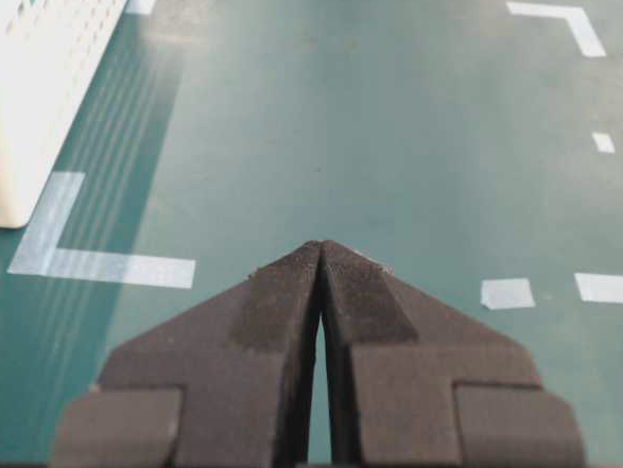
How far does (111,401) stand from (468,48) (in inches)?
18.04

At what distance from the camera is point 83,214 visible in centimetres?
34.2

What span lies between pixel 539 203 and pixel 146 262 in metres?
0.218

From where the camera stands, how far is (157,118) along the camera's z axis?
400 millimetres

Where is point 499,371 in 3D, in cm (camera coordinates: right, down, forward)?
(2.2, 1.6, 7.8)

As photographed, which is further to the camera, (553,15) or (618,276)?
(553,15)

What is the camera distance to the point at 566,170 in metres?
0.403

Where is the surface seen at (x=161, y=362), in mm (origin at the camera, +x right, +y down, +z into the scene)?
(-18, 15, 79)

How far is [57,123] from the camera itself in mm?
358

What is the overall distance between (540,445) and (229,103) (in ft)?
1.210

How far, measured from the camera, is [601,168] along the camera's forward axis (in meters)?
0.408

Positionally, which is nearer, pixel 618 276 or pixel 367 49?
pixel 618 276

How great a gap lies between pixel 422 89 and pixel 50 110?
0.764 feet

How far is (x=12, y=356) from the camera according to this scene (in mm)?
285

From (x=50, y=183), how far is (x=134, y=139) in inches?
2.15

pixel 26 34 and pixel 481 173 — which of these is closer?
pixel 26 34

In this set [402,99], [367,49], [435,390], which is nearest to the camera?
[435,390]

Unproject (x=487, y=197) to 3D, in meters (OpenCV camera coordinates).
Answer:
(0.099, -0.020, 0.381)

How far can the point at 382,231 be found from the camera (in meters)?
0.355

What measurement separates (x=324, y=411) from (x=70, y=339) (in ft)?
0.378

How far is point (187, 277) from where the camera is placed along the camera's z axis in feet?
1.059

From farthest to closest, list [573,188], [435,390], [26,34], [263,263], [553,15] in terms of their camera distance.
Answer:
[553,15] > [573,188] > [263,263] > [26,34] > [435,390]

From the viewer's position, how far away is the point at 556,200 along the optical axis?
0.385 metres
